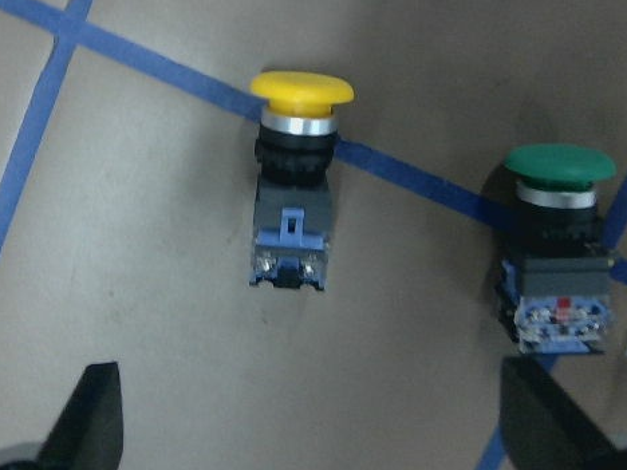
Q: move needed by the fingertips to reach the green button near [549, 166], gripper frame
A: 9.4 centimeters right, 4.4 centimeters up, 7.3 centimeters forward.
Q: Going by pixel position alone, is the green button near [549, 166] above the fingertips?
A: Yes.
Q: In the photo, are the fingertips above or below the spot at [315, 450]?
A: Above.
